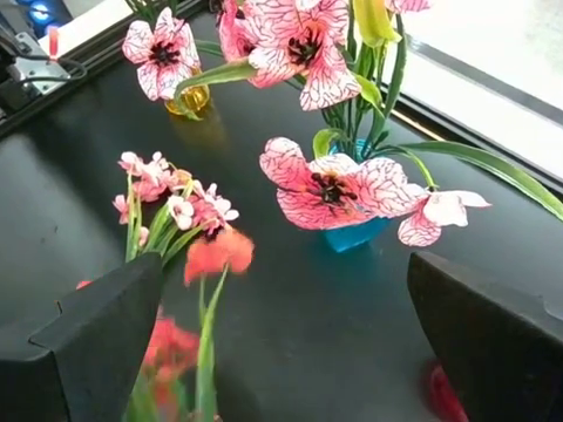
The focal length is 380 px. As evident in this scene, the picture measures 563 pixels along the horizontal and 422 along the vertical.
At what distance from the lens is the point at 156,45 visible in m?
0.152

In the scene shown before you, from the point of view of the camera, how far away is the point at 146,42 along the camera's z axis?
15.2cm

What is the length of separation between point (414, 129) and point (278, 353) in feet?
1.060

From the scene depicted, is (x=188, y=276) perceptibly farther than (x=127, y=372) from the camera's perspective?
Yes

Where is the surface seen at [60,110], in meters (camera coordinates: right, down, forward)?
(-0.346, -0.157, 0.574)

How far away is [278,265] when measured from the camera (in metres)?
0.413

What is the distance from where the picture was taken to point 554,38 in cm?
178.7

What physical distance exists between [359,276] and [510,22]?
2.034 meters

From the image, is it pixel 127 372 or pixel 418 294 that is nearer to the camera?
pixel 127 372

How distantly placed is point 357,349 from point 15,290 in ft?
1.267

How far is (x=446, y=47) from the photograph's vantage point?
1.832 meters

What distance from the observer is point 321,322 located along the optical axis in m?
0.379

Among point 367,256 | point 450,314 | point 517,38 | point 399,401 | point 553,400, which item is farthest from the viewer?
point 517,38

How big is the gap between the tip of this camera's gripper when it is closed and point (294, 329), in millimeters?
286

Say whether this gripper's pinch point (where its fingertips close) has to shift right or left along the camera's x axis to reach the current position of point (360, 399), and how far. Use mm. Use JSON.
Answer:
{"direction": "right", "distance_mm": 66}

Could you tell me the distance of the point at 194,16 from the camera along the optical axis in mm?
668

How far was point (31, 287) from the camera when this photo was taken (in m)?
0.423

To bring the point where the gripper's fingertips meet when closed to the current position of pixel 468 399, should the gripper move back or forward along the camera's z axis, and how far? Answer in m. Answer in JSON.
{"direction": "back", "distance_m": 0.024}

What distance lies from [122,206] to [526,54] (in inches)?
77.18

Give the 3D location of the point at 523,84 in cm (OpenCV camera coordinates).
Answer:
(102.6, -53.5, 166.6)

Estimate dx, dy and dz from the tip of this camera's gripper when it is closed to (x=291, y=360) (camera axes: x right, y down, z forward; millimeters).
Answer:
(5, 124, 253)

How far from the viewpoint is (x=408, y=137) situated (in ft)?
1.608

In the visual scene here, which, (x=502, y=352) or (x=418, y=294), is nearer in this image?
(x=502, y=352)

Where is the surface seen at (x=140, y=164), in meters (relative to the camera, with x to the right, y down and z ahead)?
(-0.169, -0.055, 0.446)

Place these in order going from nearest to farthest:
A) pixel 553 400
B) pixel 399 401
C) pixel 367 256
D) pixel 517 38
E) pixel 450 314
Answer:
pixel 553 400 → pixel 450 314 → pixel 399 401 → pixel 367 256 → pixel 517 38

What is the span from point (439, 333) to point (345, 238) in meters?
0.300

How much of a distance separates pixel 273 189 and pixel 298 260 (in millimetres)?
96
